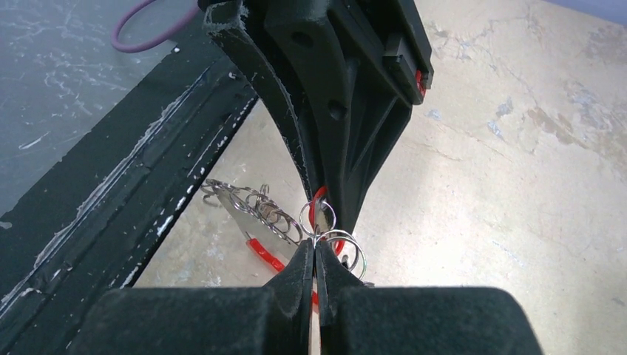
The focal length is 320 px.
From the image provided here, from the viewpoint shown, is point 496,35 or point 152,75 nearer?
point 152,75

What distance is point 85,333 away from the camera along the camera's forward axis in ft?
0.10

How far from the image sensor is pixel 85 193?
257 mm

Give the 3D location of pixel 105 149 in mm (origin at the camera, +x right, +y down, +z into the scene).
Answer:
(-188, -28, 279)

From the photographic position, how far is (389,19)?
0.13 metres

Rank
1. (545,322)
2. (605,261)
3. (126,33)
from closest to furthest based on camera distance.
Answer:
(545,322), (605,261), (126,33)

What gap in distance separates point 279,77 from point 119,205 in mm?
205

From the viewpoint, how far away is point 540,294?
0.868 ft

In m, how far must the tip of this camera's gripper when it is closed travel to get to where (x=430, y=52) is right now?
0.10

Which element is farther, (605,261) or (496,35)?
(496,35)

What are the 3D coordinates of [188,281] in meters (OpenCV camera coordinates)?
(-0.098, 0.074, 0.239)

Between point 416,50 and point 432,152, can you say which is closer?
point 416,50

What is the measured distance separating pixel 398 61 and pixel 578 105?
1.287ft

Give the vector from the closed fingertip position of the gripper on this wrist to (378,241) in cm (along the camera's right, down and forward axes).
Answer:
(5.2, 2.4, 12.4)

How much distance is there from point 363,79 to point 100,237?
23.1cm

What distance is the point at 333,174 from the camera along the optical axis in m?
0.15

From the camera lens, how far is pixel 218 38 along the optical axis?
4.71 inches

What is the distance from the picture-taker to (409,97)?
0.16 meters

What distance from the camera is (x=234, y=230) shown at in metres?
0.26

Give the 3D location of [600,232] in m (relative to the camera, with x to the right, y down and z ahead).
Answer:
(0.267, 0.048, 0.302)

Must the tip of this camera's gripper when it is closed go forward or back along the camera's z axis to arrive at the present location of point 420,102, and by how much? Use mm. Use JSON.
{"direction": "forward", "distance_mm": 20}

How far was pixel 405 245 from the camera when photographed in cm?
27.3

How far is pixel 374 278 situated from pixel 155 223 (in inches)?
7.11

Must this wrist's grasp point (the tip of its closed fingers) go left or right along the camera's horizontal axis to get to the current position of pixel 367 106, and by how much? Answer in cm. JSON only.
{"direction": "right", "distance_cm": 2.5}

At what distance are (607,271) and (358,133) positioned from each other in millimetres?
287

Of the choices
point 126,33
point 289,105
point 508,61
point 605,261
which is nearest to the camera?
point 289,105

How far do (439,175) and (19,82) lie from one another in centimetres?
41.4
